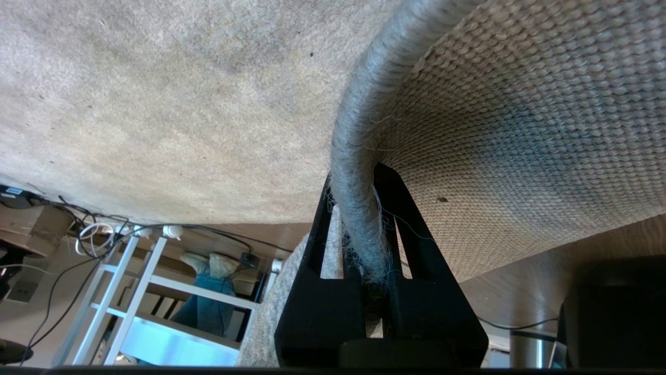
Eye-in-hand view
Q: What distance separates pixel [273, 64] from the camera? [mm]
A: 243 mm
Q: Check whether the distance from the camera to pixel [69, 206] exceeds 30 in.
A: yes
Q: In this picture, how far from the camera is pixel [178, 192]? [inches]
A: 24.6 in
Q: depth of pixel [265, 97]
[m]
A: 0.283 m
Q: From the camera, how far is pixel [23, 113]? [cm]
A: 44.7 cm
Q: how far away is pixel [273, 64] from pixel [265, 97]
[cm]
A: 4.4 cm
